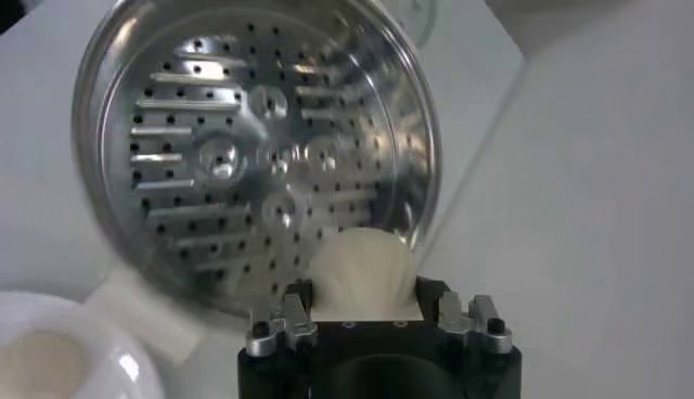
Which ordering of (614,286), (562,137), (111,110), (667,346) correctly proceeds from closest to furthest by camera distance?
(111,110), (667,346), (614,286), (562,137)

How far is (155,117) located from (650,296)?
0.489 meters

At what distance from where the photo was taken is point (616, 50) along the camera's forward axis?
60.4cm

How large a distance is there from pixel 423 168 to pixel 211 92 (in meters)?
0.215

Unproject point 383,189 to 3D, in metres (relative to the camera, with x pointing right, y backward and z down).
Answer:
(0.037, -0.391, -0.018)

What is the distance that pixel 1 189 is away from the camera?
0.366m

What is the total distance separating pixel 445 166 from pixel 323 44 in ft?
1.143

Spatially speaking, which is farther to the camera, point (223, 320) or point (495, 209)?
point (495, 209)

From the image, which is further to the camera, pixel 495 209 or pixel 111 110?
pixel 495 209

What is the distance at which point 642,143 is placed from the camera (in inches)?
18.01

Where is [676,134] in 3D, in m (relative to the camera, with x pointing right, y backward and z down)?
(0.399, -0.432, -0.087)

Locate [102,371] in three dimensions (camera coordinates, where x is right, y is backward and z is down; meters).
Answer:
(-0.272, -0.389, 0.182)

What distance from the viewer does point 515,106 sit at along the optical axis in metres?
0.713

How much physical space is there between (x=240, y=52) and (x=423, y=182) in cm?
21.8

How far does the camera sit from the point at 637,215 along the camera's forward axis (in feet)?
1.330

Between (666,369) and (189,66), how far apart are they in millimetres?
492

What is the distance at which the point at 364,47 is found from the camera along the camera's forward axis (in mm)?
355

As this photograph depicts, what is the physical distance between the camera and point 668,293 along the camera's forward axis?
1.107ft

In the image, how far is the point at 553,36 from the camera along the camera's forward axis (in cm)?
78.4

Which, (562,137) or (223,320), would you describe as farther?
(562,137)

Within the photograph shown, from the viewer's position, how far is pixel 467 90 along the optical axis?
26.62 inches

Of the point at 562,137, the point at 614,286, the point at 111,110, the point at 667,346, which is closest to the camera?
the point at 111,110

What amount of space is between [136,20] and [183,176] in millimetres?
121
